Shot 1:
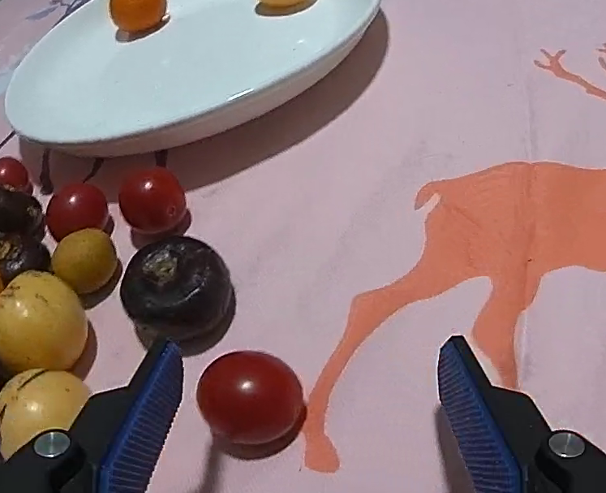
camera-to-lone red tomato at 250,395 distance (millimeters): 135
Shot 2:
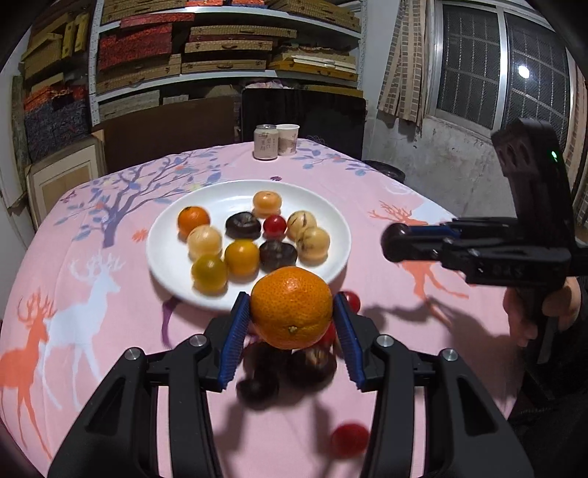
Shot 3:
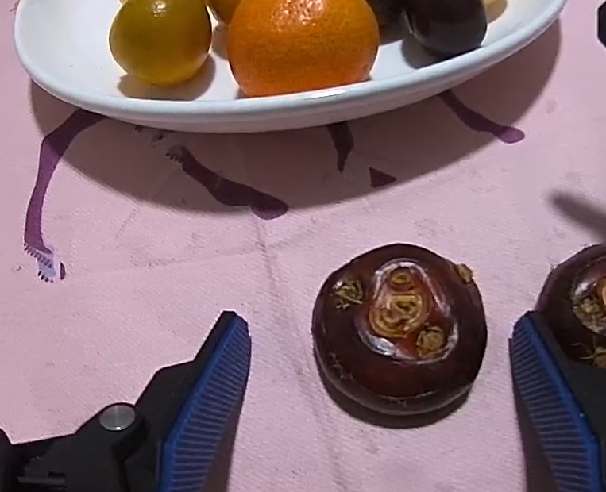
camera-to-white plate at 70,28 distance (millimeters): 193
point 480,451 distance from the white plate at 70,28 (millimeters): 230
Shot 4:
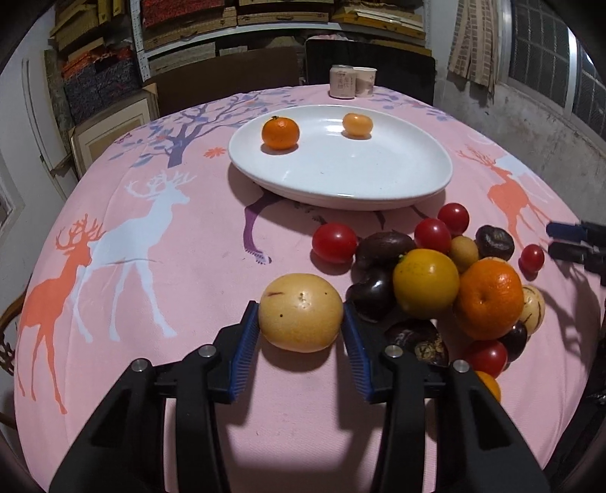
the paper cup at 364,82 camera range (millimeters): 475
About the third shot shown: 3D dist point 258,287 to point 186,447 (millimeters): 62
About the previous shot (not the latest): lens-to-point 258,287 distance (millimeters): 136
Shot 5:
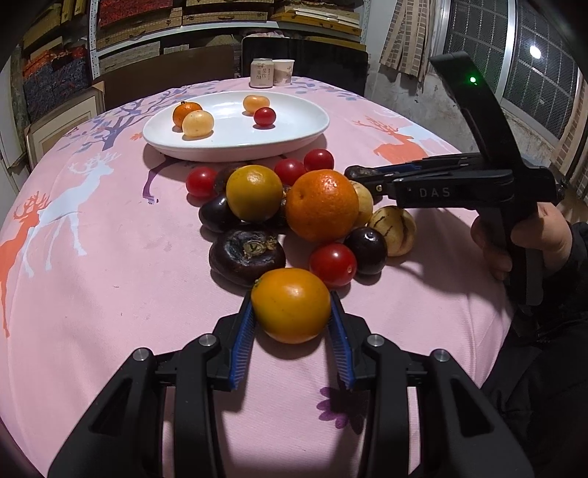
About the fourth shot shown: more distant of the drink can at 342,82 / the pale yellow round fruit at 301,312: drink can
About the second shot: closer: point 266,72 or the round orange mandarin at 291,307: round orange mandarin at 291,307
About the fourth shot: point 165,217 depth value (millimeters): 206
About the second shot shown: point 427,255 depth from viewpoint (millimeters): 133
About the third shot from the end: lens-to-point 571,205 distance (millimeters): 137
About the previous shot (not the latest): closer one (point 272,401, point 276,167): point 272,401
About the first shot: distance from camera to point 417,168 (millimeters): 208
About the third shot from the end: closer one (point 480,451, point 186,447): point 186,447
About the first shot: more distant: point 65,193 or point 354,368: point 65,193
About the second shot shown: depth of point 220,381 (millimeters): 62
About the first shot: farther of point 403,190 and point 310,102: point 310,102
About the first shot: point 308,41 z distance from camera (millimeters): 284
